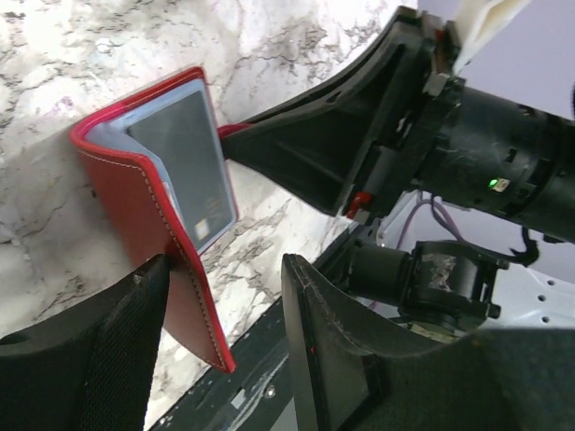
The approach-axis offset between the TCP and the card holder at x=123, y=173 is 23 millimeters.
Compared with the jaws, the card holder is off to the left.
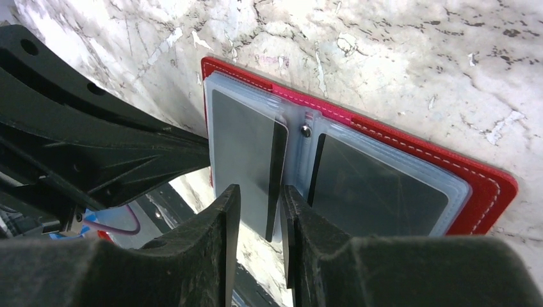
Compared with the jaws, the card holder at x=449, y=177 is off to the right.
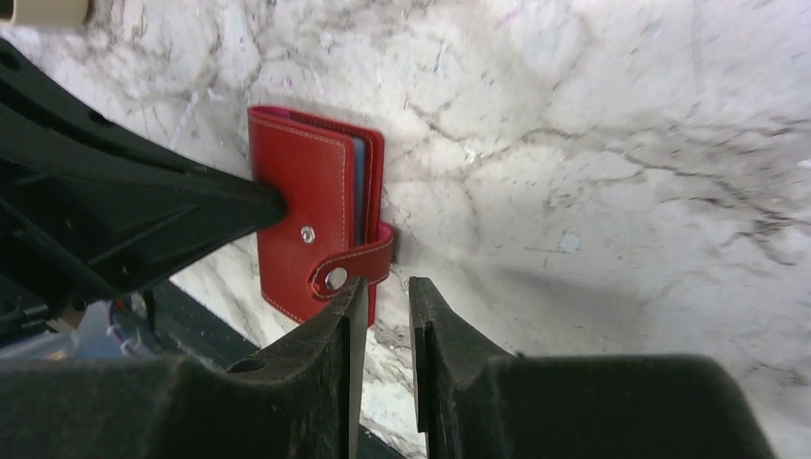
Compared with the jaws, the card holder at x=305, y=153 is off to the left.
